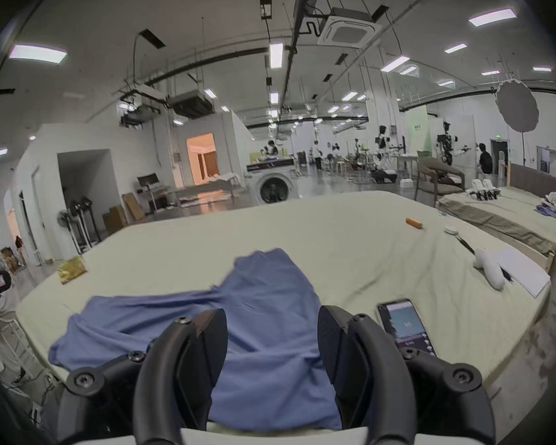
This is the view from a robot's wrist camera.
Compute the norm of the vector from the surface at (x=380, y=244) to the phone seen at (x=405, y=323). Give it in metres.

The segment joining the surface at (x=380, y=244) and the phone seen at (x=405, y=323) has a length of 0.293 meters.

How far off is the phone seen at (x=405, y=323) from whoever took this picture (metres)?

The scene depth at the phone seen at (x=405, y=323) is 0.230 meters.

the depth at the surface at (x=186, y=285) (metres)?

The distance between the camera and the surface at (x=186, y=285) comes out to 0.442 meters.

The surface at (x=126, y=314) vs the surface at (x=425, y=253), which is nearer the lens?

Comparing the surface at (x=126, y=314) with the surface at (x=425, y=253), the nearer to the camera is the surface at (x=126, y=314).

